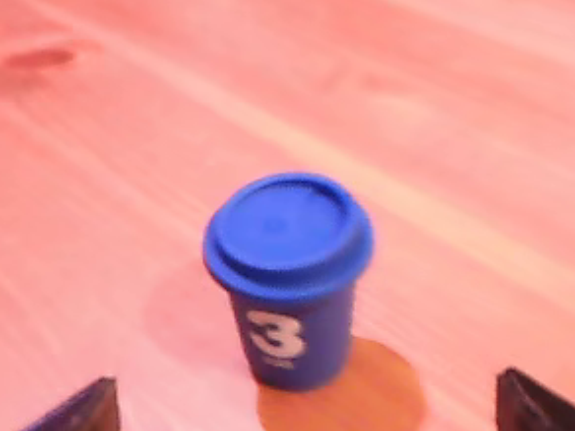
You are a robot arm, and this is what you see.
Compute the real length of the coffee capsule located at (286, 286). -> 1.9 in
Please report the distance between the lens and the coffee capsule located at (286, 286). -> 7.0 in
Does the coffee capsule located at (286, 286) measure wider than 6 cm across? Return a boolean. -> False
